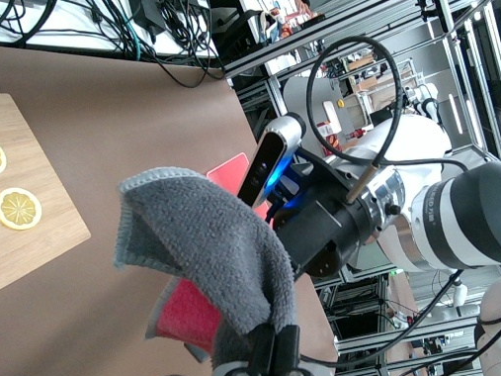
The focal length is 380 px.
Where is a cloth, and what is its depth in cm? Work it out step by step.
Position in the image: (185, 228)
Endpoints: (128, 180), (267, 322)
Size in pixels = √((267 - 128)² + (322 - 180)²) = 199 px
Actual size ≈ 8.0 cm
Depth = focal length × actual size / size in pixels = 380 × 8.0 / 199 = 15.3 cm
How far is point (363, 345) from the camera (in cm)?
163.1
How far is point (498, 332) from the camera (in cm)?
47.8
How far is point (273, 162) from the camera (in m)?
0.285
